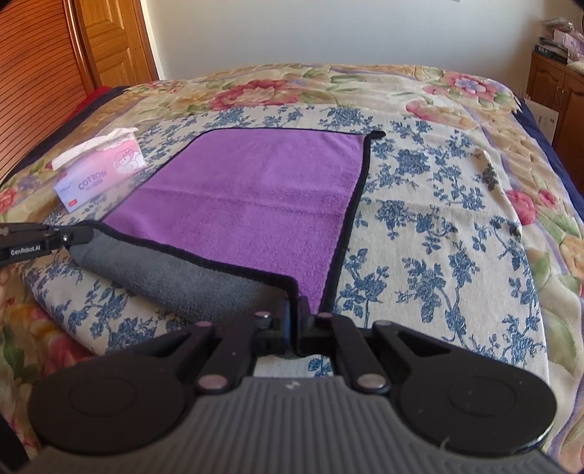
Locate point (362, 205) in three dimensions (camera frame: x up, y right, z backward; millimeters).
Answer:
(34, 70, -265)

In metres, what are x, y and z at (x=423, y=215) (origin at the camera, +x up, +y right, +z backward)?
(0.024, 0.130, -0.247)

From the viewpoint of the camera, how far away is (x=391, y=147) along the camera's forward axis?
0.351 meters

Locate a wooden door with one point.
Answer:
[112,40]

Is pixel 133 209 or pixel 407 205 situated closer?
pixel 407 205

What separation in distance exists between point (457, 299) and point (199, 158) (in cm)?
36.5

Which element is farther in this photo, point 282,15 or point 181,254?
point 282,15

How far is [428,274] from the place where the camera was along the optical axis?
20.1cm

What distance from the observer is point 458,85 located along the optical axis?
0.603 m

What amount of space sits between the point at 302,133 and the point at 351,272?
10.22 inches

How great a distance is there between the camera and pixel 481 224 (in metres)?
0.228

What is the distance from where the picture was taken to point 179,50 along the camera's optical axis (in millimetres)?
1472

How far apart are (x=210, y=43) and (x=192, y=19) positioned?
0.247 m

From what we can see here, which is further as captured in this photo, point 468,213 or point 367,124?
point 367,124

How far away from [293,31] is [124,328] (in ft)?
5.589

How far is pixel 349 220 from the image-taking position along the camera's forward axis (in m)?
0.244

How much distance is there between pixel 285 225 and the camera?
251 mm

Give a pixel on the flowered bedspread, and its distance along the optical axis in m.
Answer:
(475,92), 0.578 m

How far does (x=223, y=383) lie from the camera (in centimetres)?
5.5
